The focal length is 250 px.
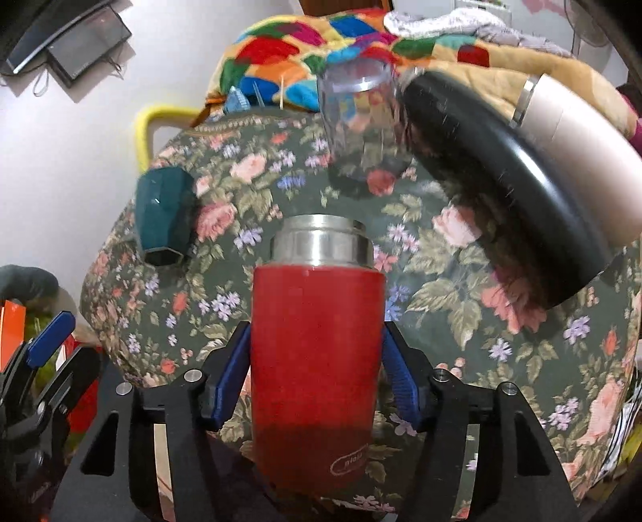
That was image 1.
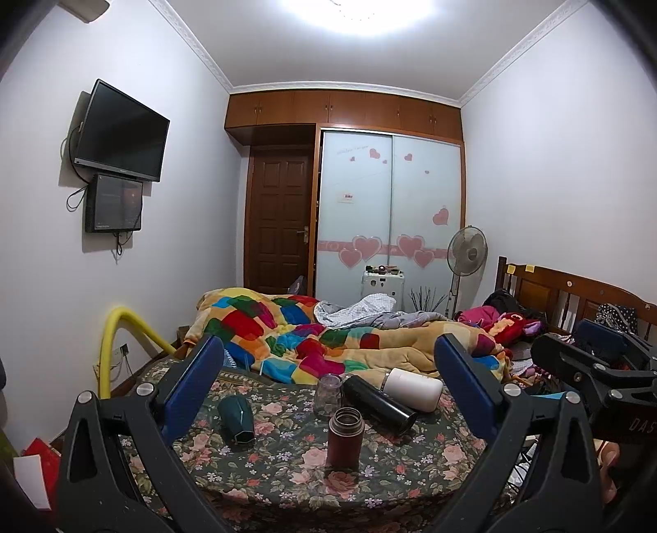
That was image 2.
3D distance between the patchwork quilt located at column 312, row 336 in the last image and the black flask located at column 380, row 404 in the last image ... 24.1 inches
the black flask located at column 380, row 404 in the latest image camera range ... 18.5 inches
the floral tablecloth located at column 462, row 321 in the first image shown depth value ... 5.1 inches
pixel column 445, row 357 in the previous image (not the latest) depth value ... 5.0 inches
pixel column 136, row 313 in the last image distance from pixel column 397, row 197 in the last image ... 94.3 inches
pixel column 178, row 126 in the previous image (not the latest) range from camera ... 43.4 inches
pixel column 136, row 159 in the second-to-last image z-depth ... 36.4 inches
